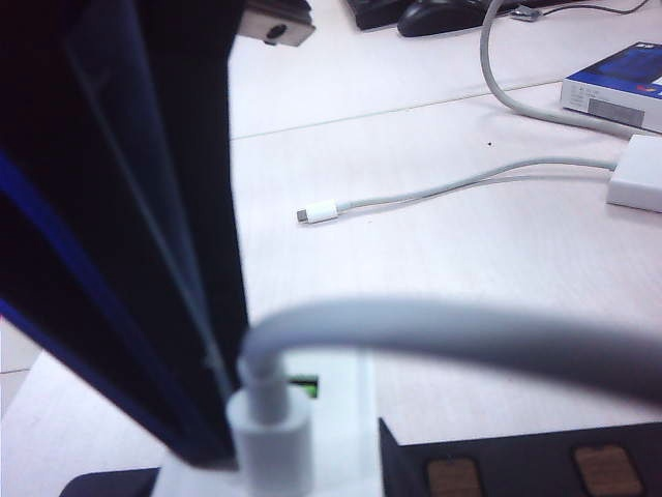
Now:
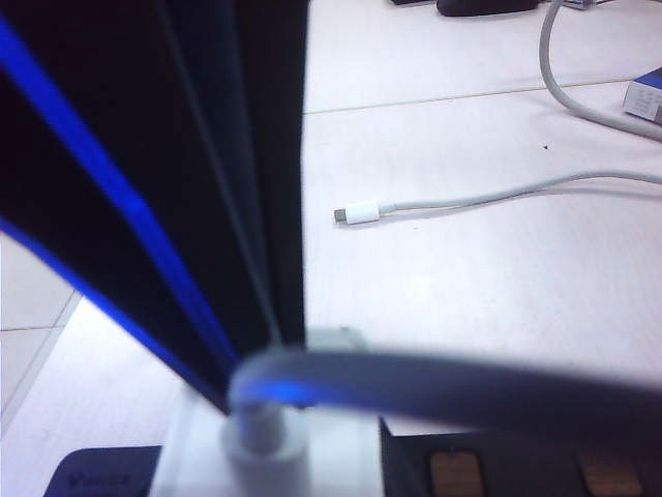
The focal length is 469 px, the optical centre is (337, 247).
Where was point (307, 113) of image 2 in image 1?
[273, 132]
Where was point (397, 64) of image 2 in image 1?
[360, 82]
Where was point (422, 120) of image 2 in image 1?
[380, 129]
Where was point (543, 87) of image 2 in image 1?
[490, 91]
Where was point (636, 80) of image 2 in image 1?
[569, 77]
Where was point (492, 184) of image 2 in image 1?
[440, 179]
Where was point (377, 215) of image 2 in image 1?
[335, 213]
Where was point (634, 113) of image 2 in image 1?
[570, 107]
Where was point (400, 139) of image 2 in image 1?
[360, 147]
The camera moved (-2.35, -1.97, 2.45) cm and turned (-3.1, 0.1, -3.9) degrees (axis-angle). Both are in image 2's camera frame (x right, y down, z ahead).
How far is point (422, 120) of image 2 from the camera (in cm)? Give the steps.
In image 1: (380, 129)
Lens distortion: small
With the camera's turn undone = (380, 129) rotated by (3.1, -0.1, 3.9) degrees = (389, 105)
Parallax in x = 389 − 422 = -33 px
Pixels from centre = 389 − 337 = 52 px
Depth = (focal length × move right − pixels from centre × move ahead) / parallax = (469 × (-2.35) − 52 × 2.45) / (-33) = (-1102.15 − 127.4) / (-33) = -1229.55 / (-33) = 37.3 cm
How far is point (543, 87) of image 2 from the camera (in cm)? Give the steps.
In image 1: (490, 91)
Lens distortion: small
With the camera's turn undone = (490, 91) rotated by (3.1, -0.1, 3.9) degrees = (503, 73)
Parallax in x = 503 − 543 = -40 px
Pixels from centre = 503 − 337 = 166 px
Depth = (focal length × move right − pixels from centre × move ahead) / parallax = (469 × (-2.35) − 166 × 2.45) / (-40) = (-1102.15 − 406.7) / (-40) = -1508.85 / (-40) = 37.7 cm
